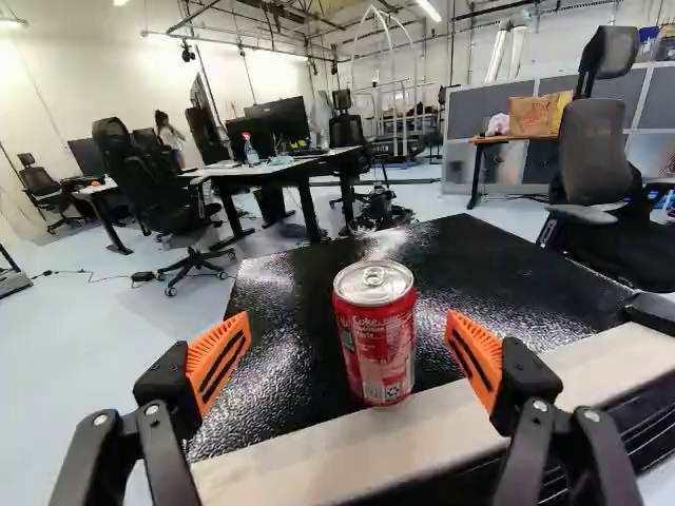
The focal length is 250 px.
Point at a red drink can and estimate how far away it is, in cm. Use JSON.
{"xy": [373, 290], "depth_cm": 16.2}
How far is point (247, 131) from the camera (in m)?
2.061
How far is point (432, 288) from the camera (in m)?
0.324
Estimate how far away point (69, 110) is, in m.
3.987
